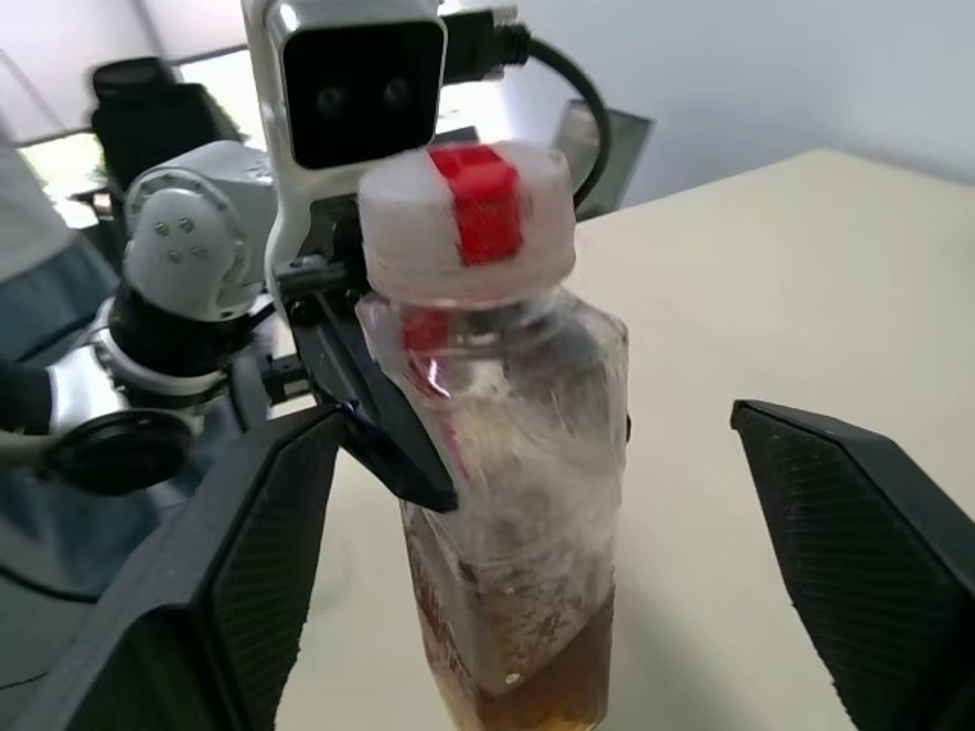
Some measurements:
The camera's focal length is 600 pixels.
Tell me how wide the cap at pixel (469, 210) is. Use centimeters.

4 centimeters

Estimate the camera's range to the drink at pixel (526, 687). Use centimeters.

16 centimeters

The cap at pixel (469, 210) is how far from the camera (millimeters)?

92 millimeters

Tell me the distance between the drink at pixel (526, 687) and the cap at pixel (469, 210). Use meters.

0.13 meters

